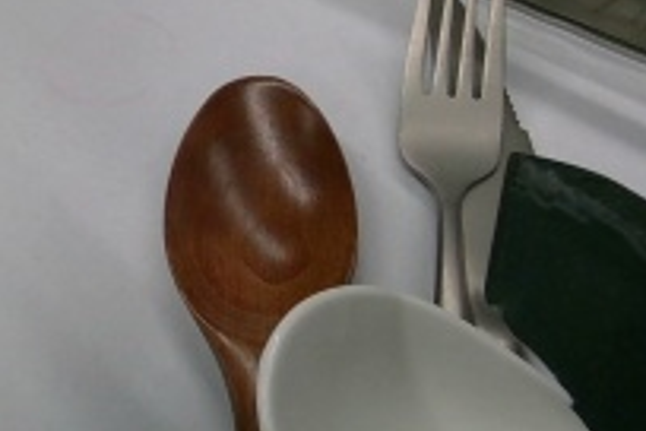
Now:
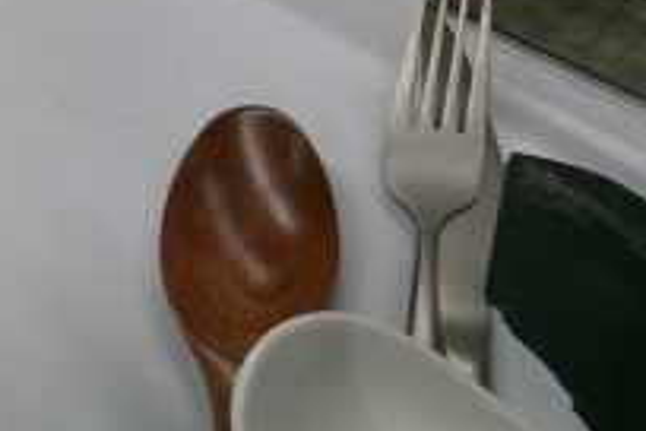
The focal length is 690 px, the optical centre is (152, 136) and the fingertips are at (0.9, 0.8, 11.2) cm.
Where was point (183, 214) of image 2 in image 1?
[188, 193]
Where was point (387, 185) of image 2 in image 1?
[402, 156]
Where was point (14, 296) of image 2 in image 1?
[9, 286]
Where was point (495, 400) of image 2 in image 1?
[538, 375]
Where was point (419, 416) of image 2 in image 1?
[458, 395]
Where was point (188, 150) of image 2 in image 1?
[190, 126]
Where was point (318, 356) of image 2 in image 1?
[347, 332]
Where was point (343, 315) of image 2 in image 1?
[369, 288]
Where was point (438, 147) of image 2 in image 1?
[454, 114]
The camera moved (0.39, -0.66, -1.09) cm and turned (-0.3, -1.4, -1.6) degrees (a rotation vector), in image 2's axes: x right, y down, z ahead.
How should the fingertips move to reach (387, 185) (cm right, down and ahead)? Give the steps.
Same point in image 1: (402, 156)
Lens distortion: small
With the camera's turn undone = (402, 156) rotated by (0.3, 1.4, 1.6) degrees = (421, 160)
Shift in x = 421 − 387 = 34 px
Pixels from centre = 421 − 152 = 269 px
Depth = (focal length × move right − pixels from centre × move ahead) / shift = (690 × 0.39 − 269 × (-1.09)) / 34 = (269.1 − (-293.21)) / 34 = 562.31 / 34 = 16.5 cm
Right of the camera = (x − centre x) × depth / focal length = (387 − 152) × 16.5 / 690 = 5.6 cm
Down from the camera = (y − centre y) × depth / focal length = (185 − 136) × 16.5 / 690 = 1.2 cm
Offset = (right, down, depth) − fingertips = (5.6, 1.2, 16.5) − (0.9, 0.8, 11.2) = (4.7, 0.4, 5.3) cm
If I closed now, would that point be between the fingertips? no
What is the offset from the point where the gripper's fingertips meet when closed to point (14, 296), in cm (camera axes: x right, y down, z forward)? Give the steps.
Same point in image 1: (9, 286)
Lens distortion: small
With the camera's turn undone = (9, 286) rotated by (0.3, 1.4, 1.6) degrees = (23, 278)
Shift in y = 278 − 296 = -18 px
Pixels from centre = 278 − 136 = 142 px
Depth = (focal length × move down − pixels from centre × move ahead) / shift = (690 × (-0.66) − 142 × (-1.09)) / (-18) = (-455.4 − (-154.78)) / (-18) = -300.62 / (-18) = 16.7 cm
Right of the camera = (x − centre x) × depth / focal length = (14 − 152) × 16.7 / 690 = -3.3 cm
Down from the camera = (y − centre y) × depth / focal length = (296 − 136) × 16.7 / 690 = 3.9 cm
Offset = (right, down, depth) − fingertips = (-3.3, 3.9, 16.7) − (0.9, 0.8, 11.2) = (-4.2, 3.1, 5.5) cm
If I closed now, would that point be between the fingertips? no
